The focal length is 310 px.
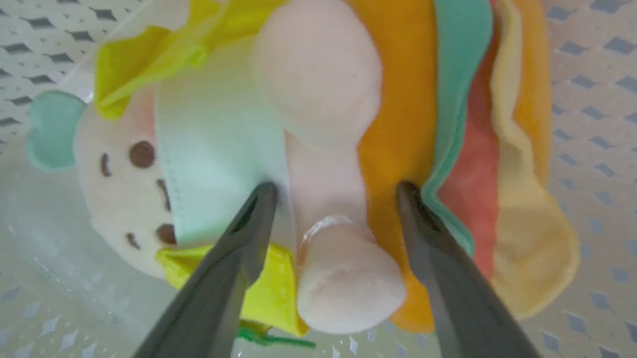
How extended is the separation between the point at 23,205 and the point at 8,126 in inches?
1.69

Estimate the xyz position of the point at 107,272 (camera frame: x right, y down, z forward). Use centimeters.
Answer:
(-11.5, 5.1, 17.2)

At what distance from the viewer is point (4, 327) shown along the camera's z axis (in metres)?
0.142

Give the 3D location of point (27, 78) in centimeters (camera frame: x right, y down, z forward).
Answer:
(-11.7, -4.0, 12.5)

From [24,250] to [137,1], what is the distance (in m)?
0.138

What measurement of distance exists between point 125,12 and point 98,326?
0.523ft

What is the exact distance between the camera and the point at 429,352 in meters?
0.140

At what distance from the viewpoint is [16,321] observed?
0.147 meters

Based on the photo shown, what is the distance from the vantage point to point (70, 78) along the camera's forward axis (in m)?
0.135

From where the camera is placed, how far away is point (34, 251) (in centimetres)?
16.3

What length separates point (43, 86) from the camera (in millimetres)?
131

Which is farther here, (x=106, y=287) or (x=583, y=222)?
(x=106, y=287)

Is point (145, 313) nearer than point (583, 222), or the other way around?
point (583, 222)

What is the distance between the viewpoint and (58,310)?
16.2cm

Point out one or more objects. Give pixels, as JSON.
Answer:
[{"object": "doll", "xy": [134, 169]}, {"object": "basket", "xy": [633, 82]}, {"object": "burger", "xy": [392, 112]}]

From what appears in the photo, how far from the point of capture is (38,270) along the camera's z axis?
0.163 meters

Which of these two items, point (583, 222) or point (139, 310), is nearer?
point (583, 222)
